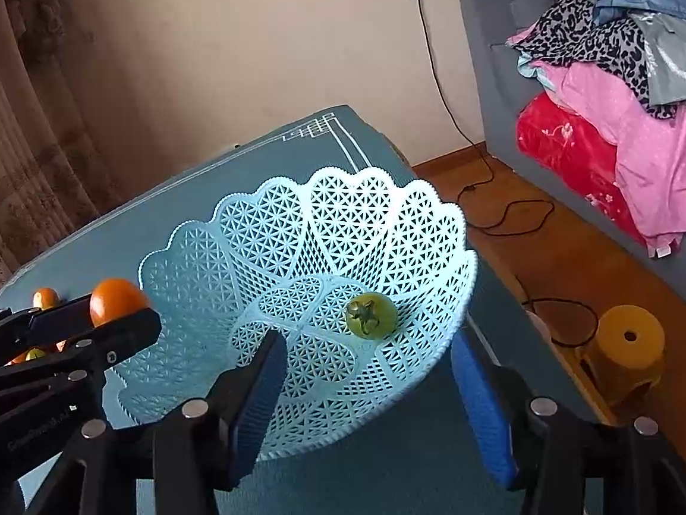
To grasp the green tomato, the gripper must open about 0.03 meters.
The camera sees the green tomato at a depth of 0.19 meters.
Of the yellow stool and the orange fruit, the one nearer the lens is the orange fruit.
